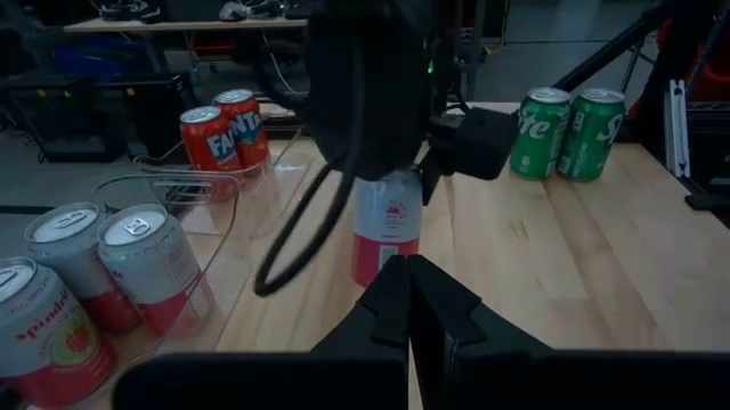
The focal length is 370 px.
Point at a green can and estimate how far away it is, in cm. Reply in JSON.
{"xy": [599, 107], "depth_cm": 48.2}
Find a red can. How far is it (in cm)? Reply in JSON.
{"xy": [236, 103], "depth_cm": 54.3}
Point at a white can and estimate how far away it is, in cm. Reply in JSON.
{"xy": [145, 251], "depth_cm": 29.5}
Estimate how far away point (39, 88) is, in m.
2.293
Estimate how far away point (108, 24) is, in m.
2.441
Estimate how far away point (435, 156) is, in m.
0.292
